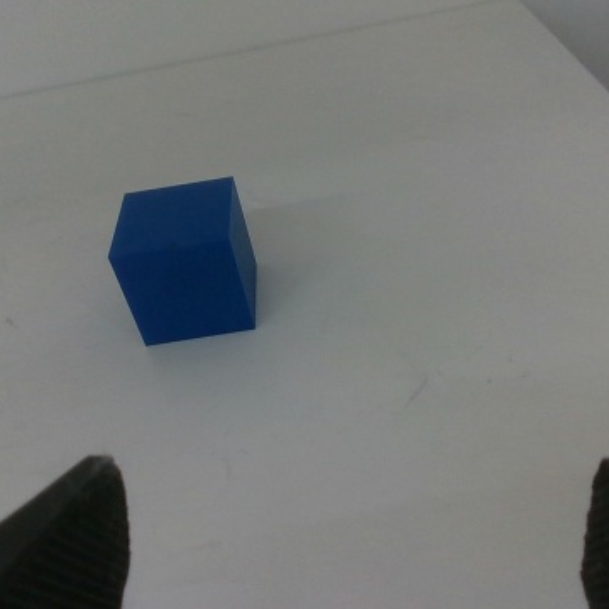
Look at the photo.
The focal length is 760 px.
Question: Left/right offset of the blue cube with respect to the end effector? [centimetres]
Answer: 6.2cm left.

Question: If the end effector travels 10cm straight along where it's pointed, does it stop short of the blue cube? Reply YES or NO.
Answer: YES.

